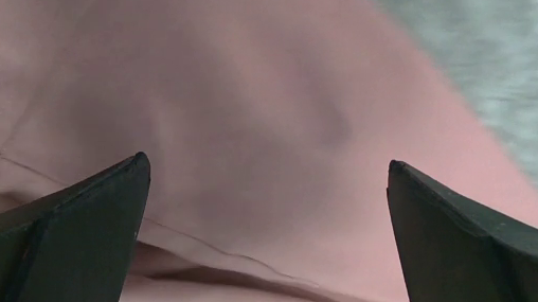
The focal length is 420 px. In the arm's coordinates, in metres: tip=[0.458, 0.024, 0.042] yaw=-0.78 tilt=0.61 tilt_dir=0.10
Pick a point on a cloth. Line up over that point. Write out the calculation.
Cloth: at (138, 6)
Spot straight below the gripper: (240, 132)
Gap right in the picture ≈ -0.034 m
Gap up in the picture ≈ 0.053 m
Picture right, in the arm's axes = (cos(yaw), sin(yaw)) = (cos(-0.78), sin(-0.78)) = (0.711, -0.703)
Picture up, in the arm's axes = (-sin(yaw), cos(yaw)) = (0.703, 0.711)
Move = gap right × picture right + gap up × picture up = -0.034 × (0.711, -0.703) + 0.053 × (0.703, 0.711) = (0.013, 0.062) m
Target = tip + move = (0.458, 0.024) + (0.013, 0.062) = (0.471, 0.086) m
Length of the move = √(0.013² + 0.062²) = 0.063 m
Lined up before the move (within 0.02 m)? 0.063 ≥ 0.02, so no
